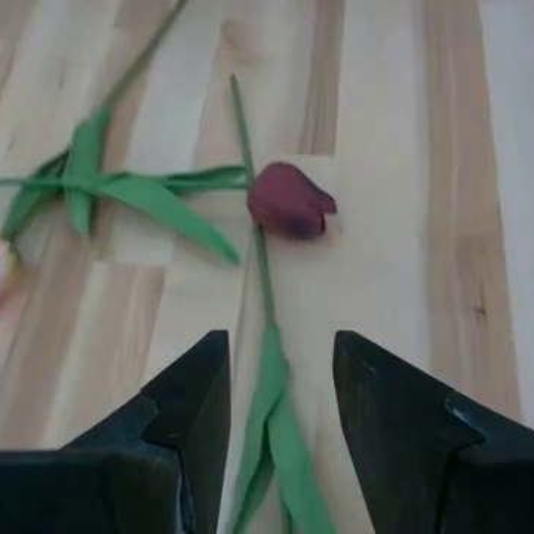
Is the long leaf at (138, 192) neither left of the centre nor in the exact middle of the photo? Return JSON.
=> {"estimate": "no"}
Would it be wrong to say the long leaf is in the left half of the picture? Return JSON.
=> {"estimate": "no"}
